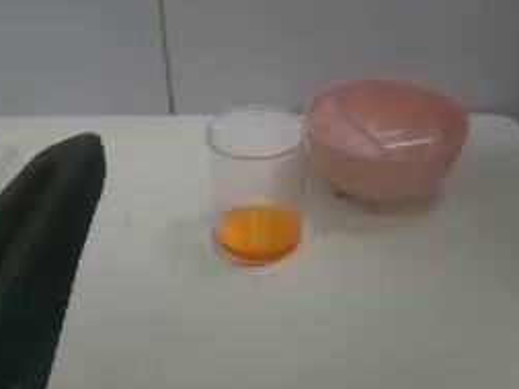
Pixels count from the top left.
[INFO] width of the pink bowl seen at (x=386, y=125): 14.0 cm
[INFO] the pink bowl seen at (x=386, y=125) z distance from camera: 66.4 cm
